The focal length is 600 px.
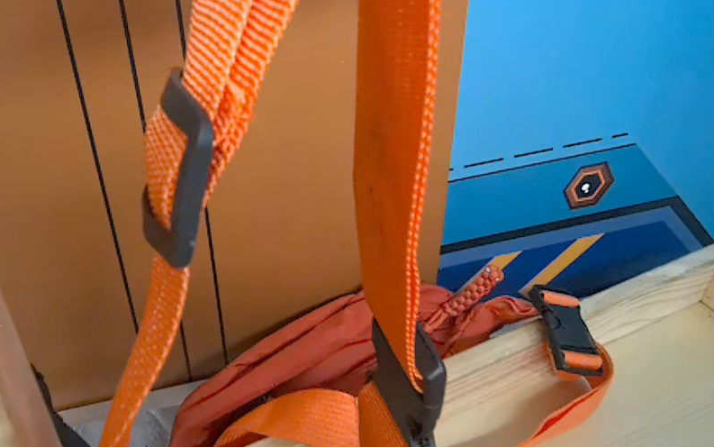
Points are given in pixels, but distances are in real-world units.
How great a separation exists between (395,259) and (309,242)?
33.4 cm

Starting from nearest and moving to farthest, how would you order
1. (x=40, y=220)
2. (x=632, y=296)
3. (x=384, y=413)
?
1. (x=384, y=413)
2. (x=40, y=220)
3. (x=632, y=296)

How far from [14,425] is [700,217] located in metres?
0.67

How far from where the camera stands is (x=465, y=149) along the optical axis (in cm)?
51.7

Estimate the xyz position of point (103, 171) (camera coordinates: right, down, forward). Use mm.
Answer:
(-183, -35, 408)

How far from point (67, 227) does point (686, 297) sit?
523 mm

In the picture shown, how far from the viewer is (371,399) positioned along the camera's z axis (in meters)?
0.25

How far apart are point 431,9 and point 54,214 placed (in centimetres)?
37.3

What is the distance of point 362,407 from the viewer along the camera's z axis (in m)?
0.26

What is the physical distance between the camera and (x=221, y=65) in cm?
10.0

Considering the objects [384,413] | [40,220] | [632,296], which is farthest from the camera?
[632,296]

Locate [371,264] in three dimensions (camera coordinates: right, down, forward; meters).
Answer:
(0.003, 0.012, 0.201)

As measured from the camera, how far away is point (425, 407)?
0.23 m

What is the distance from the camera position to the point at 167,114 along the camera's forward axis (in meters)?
0.10

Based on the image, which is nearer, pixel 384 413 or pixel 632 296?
pixel 384 413

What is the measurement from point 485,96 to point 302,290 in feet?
0.70

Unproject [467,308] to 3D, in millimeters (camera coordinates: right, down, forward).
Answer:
(88, 66, 559)

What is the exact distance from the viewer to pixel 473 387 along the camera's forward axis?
19.40 inches

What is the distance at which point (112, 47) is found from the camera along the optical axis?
36.3 cm

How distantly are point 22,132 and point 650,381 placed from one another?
0.51 metres

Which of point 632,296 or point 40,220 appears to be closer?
point 40,220

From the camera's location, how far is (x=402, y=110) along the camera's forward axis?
14.9 cm
